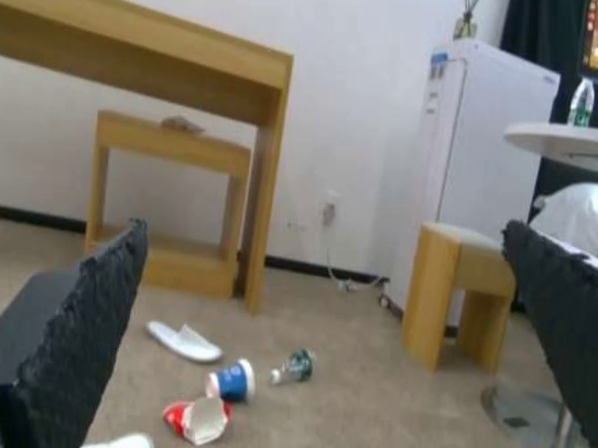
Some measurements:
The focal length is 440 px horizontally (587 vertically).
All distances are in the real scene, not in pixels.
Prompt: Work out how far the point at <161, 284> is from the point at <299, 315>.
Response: 57.1 cm.

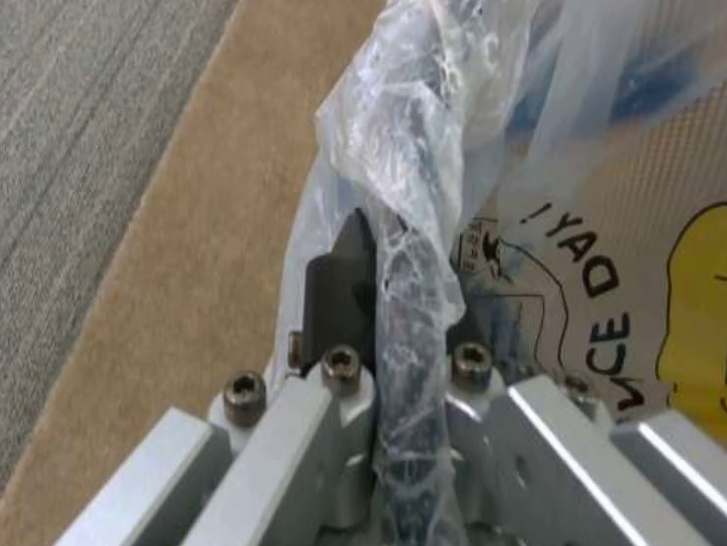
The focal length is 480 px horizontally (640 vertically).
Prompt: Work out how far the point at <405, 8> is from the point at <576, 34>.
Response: 9.1 cm.

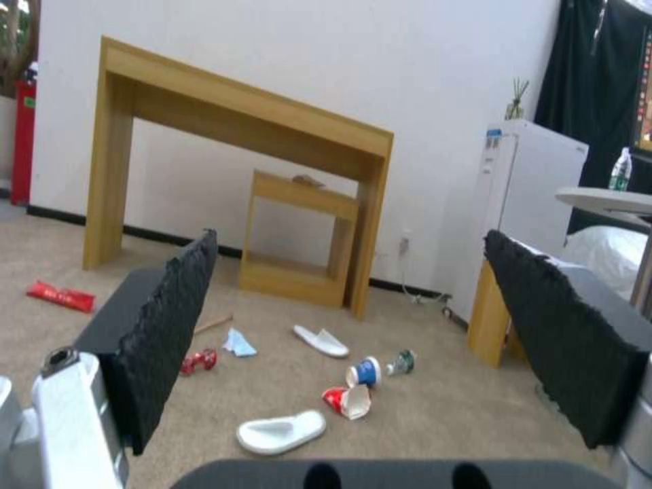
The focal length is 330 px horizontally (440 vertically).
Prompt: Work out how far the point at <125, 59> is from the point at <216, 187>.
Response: 82.6 cm.

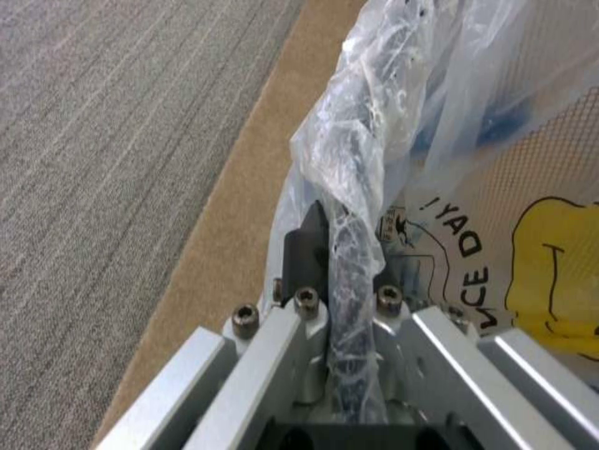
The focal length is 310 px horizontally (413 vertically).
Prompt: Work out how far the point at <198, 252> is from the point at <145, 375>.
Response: 16.0 cm.

